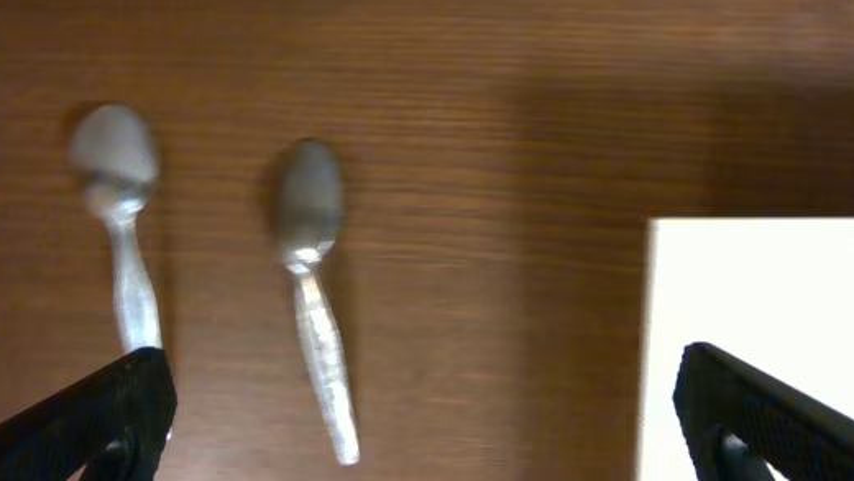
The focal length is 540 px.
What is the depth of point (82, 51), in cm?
19.7
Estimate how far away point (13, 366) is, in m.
0.22
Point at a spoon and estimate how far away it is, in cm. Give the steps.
Pixel: (312, 187)
Edge pixels: (305, 140), (323, 418)
Apparent span = √((323 − 305)² + (418 − 140)²) = 279 px
Physical span ≈ 11.2 cm
Distance = focal length × physical span / apparent span = 540 × 11.2 / 279 = 21.7 cm
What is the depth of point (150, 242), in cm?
20.8
